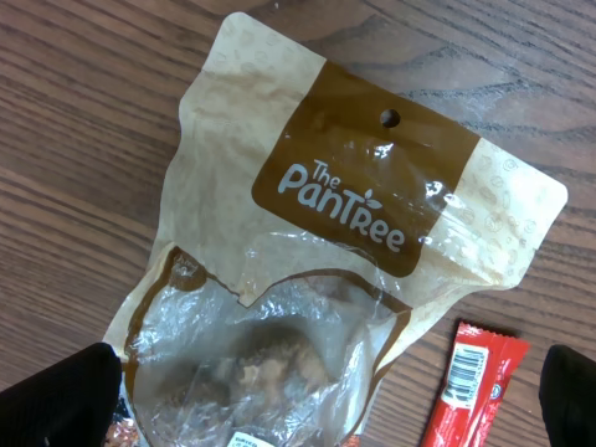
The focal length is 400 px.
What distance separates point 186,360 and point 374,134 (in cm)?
13.2

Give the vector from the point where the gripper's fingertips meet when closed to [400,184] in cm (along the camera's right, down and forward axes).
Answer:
(3.4, -4.9, 5.9)

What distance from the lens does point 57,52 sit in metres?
0.176

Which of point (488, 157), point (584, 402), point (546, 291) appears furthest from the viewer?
point (546, 291)

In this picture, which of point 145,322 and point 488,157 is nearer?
point 488,157

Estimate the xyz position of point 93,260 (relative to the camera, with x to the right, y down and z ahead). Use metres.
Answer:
(-0.099, 0.018, 0.202)

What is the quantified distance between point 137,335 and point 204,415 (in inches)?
1.93

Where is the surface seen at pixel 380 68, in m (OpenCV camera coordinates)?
(0.034, -0.063, 0.162)

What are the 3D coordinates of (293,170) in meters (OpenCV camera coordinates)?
(-0.001, -0.020, 0.155)

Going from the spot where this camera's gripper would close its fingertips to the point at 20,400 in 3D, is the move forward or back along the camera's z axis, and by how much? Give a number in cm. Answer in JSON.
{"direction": "back", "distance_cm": 2.6}

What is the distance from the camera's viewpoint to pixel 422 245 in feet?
0.501

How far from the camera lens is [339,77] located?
0.527 feet

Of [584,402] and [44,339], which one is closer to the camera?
[584,402]

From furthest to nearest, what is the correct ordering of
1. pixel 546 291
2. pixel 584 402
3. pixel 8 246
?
pixel 8 246 → pixel 546 291 → pixel 584 402

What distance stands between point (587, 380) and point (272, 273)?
0.386ft

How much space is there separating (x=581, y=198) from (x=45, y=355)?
275 mm

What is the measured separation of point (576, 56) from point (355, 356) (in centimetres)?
15.6

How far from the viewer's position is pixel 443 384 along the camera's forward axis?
0.198 metres

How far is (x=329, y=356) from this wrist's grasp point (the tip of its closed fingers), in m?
0.091

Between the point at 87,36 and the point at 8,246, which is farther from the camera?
the point at 8,246

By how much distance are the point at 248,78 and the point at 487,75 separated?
96mm

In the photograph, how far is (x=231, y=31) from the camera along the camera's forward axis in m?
0.164

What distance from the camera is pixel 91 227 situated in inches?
7.75

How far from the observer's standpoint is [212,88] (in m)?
0.164

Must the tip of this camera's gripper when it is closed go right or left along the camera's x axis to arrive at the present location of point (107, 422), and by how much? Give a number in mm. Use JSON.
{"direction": "left", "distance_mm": 46}

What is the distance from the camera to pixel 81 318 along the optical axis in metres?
0.212

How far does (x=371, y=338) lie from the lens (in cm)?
18.5
